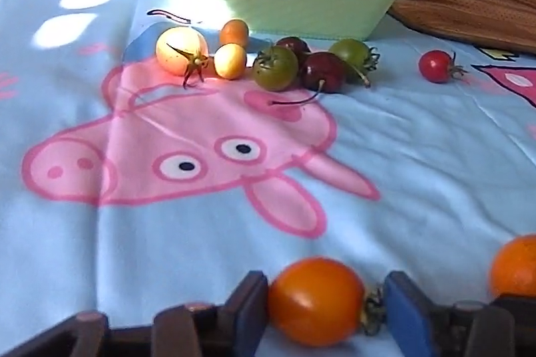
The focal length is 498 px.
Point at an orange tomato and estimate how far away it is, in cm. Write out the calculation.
Position in the image: (315, 300)
Edge pixels: (318, 256), (318, 348)
Apparent span = 348 - 256 = 92 px
True span ≈ 2.9 cm
Depth = focal length · true span / apparent span = 498 · 2.9 / 92 = 15.7 cm
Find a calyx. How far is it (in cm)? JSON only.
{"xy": [374, 310], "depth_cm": 15.9}
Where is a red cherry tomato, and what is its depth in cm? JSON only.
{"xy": [434, 64], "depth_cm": 35.2}
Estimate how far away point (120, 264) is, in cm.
16.3
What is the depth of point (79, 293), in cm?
14.8
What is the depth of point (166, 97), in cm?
26.5
